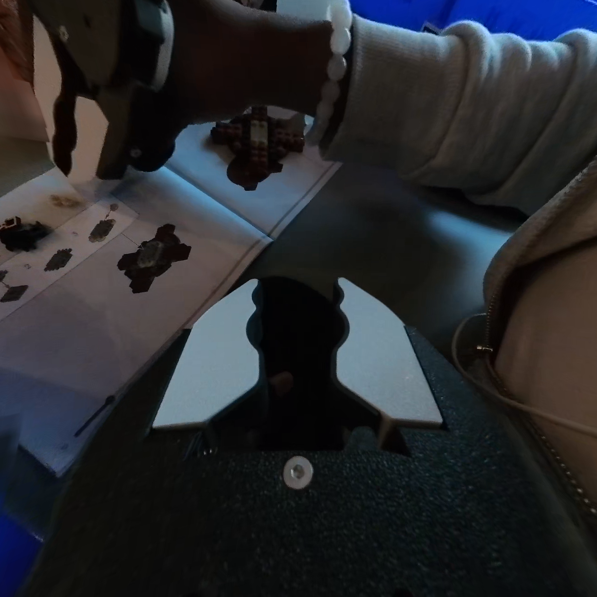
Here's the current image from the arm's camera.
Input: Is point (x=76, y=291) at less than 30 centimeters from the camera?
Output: Yep.
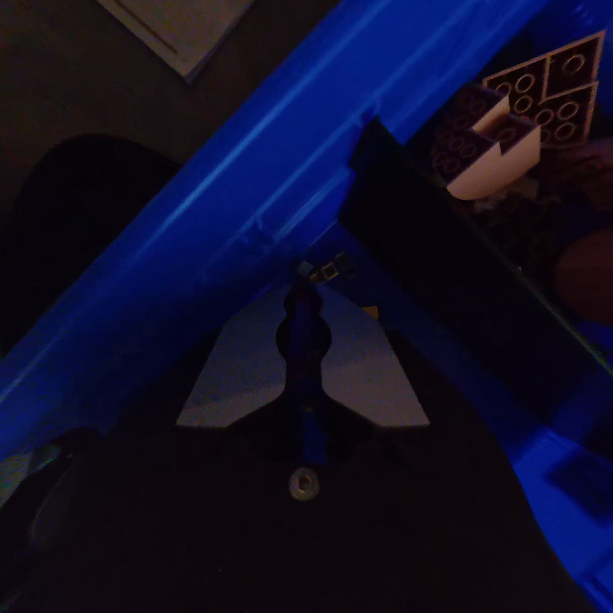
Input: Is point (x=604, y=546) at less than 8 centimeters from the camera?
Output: Nope.
